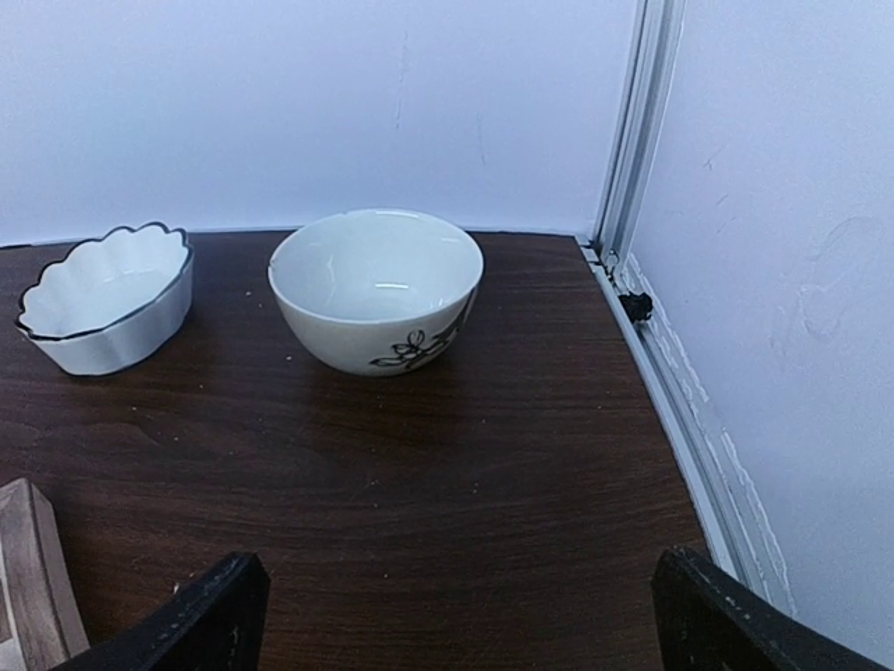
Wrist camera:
**The gripper needs to line up with the flowered bowl at pixel (375, 287); what side-to-side move does that take? Round it.**
5 cm left

**How far does the TCP still need to travel forward to reach the level of the flowered bowl at pixel (375, 287)? Round it.**
22 cm

